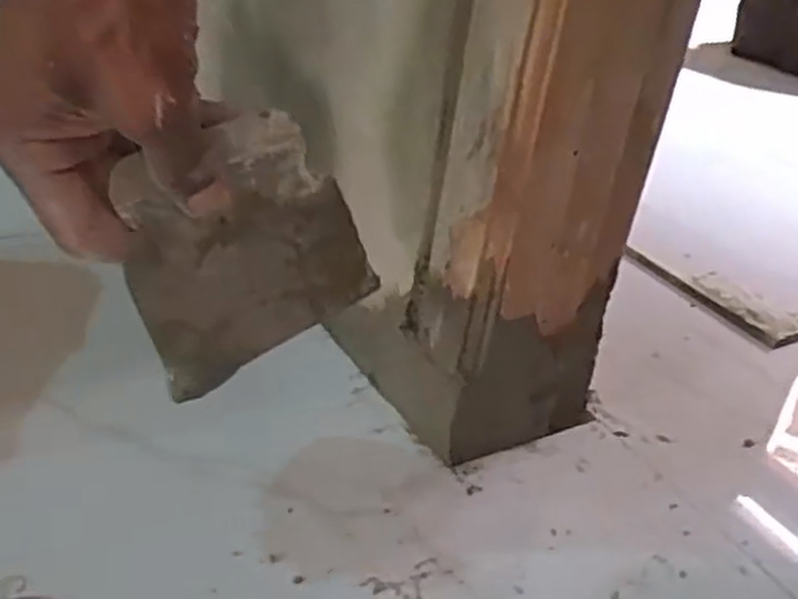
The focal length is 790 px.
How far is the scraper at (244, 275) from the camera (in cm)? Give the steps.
Endpoints: (131, 154), (222, 384)
Real span: about 10.8 cm
Span in the image = sqrt((222 - 131)^2 + (384 - 154)^2) = 247 px
Depth = focal length * real span / span in the image = 790 * 10.8 / 247 = 34.5 cm
